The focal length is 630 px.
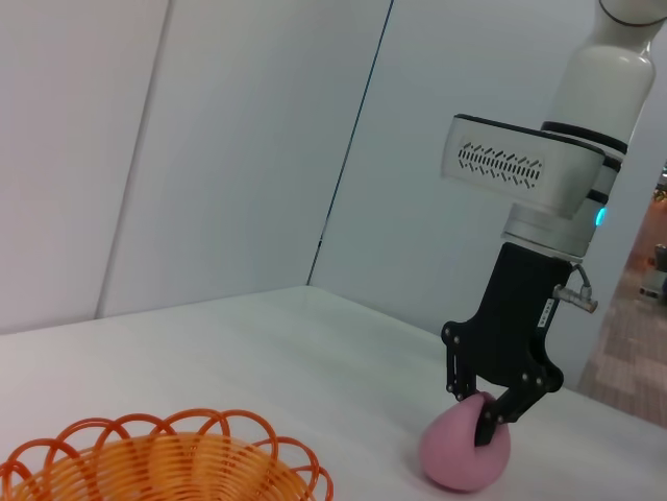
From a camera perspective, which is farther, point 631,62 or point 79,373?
point 79,373

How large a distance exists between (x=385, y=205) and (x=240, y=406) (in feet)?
1.49

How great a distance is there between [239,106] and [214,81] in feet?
0.16

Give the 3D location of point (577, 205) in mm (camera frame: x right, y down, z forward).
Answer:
(150, -29, 382)

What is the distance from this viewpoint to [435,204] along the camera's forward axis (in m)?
0.84

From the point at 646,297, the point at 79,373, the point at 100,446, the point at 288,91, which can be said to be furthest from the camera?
the point at 646,297

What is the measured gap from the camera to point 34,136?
456 mm

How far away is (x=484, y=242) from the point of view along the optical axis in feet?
2.72

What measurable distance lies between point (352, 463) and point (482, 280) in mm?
447

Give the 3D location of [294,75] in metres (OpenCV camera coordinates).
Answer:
(-0.036, -0.199, 0.709)

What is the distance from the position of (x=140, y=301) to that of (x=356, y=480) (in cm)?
29.2

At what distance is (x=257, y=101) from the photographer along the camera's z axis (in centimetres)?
66.7

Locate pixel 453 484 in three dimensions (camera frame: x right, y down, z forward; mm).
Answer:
(85, 155, 430)

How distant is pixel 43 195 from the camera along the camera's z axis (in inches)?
18.84

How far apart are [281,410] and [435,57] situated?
53.6 cm

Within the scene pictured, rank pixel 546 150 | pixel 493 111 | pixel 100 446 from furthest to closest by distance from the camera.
pixel 493 111, pixel 546 150, pixel 100 446

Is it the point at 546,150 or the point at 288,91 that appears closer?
the point at 546,150

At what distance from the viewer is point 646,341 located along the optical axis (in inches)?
189.09

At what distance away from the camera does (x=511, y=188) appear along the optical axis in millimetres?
389

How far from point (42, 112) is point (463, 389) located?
14.13 inches

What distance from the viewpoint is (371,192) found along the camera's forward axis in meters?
0.87

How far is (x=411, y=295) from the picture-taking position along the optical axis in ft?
2.84

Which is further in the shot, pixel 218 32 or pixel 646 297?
pixel 646 297
